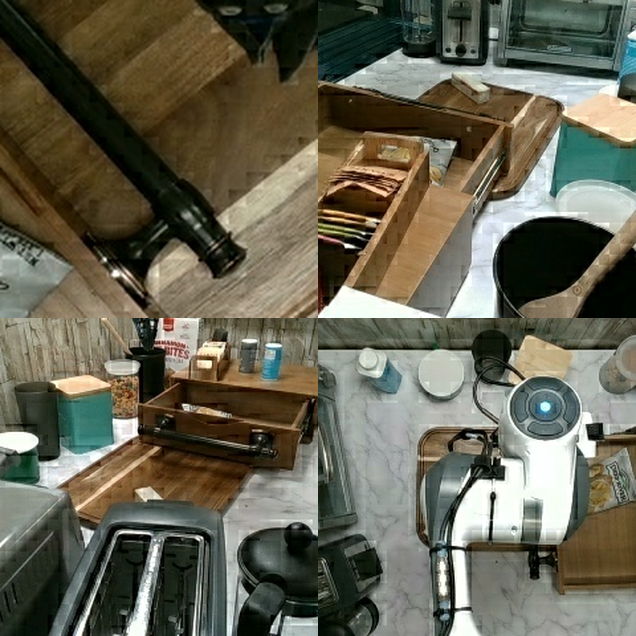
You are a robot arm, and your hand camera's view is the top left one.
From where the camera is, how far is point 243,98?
44.4 cm

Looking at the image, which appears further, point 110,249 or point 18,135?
point 18,135

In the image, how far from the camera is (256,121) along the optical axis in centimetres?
44.2

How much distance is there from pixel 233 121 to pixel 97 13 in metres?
0.12

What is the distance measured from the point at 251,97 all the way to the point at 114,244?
15.1cm

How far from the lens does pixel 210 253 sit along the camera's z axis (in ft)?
1.19

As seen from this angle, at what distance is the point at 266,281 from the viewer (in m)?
0.43

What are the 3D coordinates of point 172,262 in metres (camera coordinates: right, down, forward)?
(0.009, 0.066, 0.429)

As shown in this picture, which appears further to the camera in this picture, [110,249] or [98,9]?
[98,9]

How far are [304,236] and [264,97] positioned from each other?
0.09m

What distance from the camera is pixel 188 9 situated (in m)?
0.46

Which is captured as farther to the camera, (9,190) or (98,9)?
(98,9)

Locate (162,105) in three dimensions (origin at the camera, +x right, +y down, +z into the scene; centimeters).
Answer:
(0.2, -3.5, 44.6)

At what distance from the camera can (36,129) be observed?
17.55 inches

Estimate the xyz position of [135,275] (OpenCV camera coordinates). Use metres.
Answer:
(-0.012, 0.061, 0.348)

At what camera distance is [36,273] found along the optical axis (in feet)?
1.25

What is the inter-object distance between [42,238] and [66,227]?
68 millimetres

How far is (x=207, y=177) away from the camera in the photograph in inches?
17.24

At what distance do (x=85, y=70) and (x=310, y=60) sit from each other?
0.486ft

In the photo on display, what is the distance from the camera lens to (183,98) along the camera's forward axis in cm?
44.6

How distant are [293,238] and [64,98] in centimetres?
17.0
